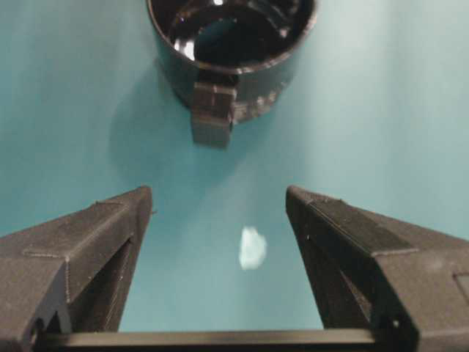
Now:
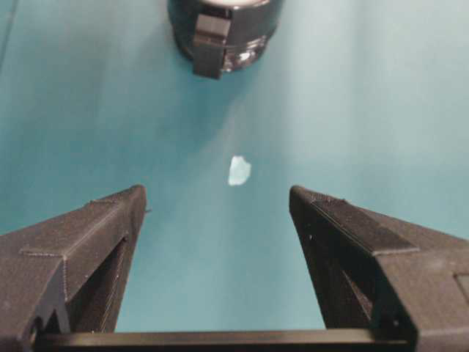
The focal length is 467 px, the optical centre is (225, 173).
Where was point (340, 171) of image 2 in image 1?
hidden
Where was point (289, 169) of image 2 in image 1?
hidden
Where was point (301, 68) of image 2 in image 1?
[324, 113]
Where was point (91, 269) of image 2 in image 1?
on the gripper
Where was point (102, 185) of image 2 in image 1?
hidden
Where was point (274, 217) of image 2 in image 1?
[298, 306]
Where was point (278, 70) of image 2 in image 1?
[296, 117]
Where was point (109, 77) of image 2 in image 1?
[96, 138]
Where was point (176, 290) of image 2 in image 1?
out of view
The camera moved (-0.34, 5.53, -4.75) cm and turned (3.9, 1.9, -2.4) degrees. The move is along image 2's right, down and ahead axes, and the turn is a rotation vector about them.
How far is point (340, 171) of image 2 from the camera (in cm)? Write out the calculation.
Same point in image 1: hidden, so can't triangulate
Depth by eye ≈ 28.1 cm
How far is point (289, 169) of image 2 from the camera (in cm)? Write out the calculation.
Same point in image 1: hidden, so can't triangulate
Depth by eye ≈ 27.9 cm
